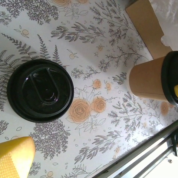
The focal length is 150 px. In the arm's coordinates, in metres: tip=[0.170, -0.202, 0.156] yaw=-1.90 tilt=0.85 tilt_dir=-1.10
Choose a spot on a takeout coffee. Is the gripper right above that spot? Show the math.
Takeout coffee: at (150, 81)
Going straight down, the gripper lands at: (45, 123)
Offset right in the picture ≈ 0.147 m
Offset up in the picture ≈ 0.064 m
Picture right, in the arm's axes = (cos(yaw), sin(yaw)) = (cos(-1.90), sin(-1.90)) = (-0.323, -0.946)
Picture up, in the arm's axes = (-sin(yaw), cos(yaw)) = (0.946, -0.323)
Move = offset right * picture right + offset up * picture up = 0.147 * (-0.323, -0.946) + 0.064 * (0.946, -0.323) = (0.013, -0.160) m
Target = tip + move = (0.170, -0.202) + (0.013, -0.160) = (0.183, -0.362) m
Length of the move = sqrt(0.013^2 + (-0.160)^2) = 0.161 m
Lined up (within 0.02 m)? 0.161 >= 0.02, so no
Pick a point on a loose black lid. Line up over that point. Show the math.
Loose black lid: at (40, 91)
Going straight down, the gripper lands at: (45, 123)
Offset right in the picture ≈ -0.011 m
Offset up in the picture ≈ 0.044 m
Picture right, in the arm's axes = (cos(yaw), sin(yaw)) = (cos(-1.90), sin(-1.90)) = (-0.323, -0.946)
Picture up, in the arm's axes = (-sin(yaw), cos(yaw)) = (0.946, -0.323)
Move = offset right * picture right + offset up * picture up = -0.011 * (-0.323, -0.946) + 0.044 * (0.946, -0.323) = (0.045, -0.004) m
Target = tip + move = (0.170, -0.202) + (0.045, -0.004) = (0.215, -0.206) m
Length of the move = sqrt(0.045^2 + (-0.004)^2) = 0.045 m
Lined up already (within 0.02 m)? 0.045 >= 0.02, so no
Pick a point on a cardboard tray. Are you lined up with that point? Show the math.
Cardboard tray: at (146, 26)
Going straight down, the gripper lands at: (45, 123)
Offset right in the picture ≈ 0.206 m
Offset up in the picture ≈ 0.201 m
Picture right, in the arm's axes = (cos(yaw), sin(yaw)) = (cos(-1.90), sin(-1.90)) = (-0.323, -0.946)
Picture up, in the arm's axes = (-sin(yaw), cos(yaw)) = (0.946, -0.323)
Move = offset right * picture right + offset up * picture up = 0.206 * (-0.323, -0.946) + 0.201 * (0.946, -0.323) = (0.124, -0.260) m
Target = tip + move = (0.170, -0.202) + (0.124, -0.260) = (0.294, -0.462) m
Length of the move = sqrt(0.124^2 + (-0.260)^2) = 0.288 m
Lined up (within 0.02 m)? 0.288 >= 0.02, so no
